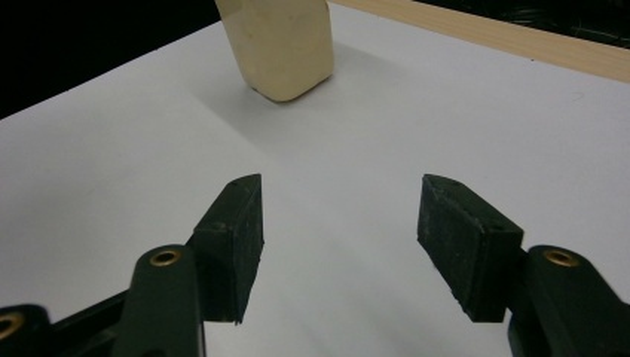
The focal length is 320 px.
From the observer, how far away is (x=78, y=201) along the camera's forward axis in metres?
0.28

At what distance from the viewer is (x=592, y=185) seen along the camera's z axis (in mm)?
207

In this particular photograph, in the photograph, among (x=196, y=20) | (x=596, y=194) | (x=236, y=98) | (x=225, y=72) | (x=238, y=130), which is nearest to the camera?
(x=596, y=194)

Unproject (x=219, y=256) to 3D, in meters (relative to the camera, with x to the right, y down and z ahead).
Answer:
(-0.021, 0.017, 0.072)

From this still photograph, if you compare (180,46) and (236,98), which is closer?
(236,98)

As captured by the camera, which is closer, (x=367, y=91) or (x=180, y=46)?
(x=367, y=91)

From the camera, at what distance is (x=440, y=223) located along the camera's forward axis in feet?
0.29

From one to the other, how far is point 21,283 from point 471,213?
296 mm

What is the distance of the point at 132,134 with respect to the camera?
0.33 m

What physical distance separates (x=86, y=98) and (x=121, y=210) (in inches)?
8.80

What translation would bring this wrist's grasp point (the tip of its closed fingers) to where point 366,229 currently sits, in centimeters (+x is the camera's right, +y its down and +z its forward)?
(2.6, 2.5, 10.1)

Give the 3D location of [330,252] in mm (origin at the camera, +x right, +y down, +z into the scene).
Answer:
(11, 47, 207)

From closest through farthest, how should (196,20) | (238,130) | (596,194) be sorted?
(596,194) < (238,130) < (196,20)

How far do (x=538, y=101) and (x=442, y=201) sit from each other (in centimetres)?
24.5

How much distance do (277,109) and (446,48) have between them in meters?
0.19

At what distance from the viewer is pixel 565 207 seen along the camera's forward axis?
0.656ft

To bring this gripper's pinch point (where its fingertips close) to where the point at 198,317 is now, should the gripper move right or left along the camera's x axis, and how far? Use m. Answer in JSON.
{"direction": "left", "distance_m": 0.028}

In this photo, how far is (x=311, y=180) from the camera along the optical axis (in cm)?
25.0

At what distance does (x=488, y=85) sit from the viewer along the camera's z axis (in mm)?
292

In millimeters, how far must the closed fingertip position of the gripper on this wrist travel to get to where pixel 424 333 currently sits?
102

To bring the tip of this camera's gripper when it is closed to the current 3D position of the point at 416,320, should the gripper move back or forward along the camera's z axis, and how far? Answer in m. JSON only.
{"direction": "forward", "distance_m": 0.059}

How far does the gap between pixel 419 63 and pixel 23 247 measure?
389 millimetres

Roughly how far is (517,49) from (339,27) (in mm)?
209

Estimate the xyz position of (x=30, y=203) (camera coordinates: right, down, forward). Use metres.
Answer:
(-0.251, 0.021, 0.284)

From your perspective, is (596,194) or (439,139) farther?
(439,139)

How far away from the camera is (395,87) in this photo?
31.3 centimetres

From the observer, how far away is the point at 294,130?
294 mm
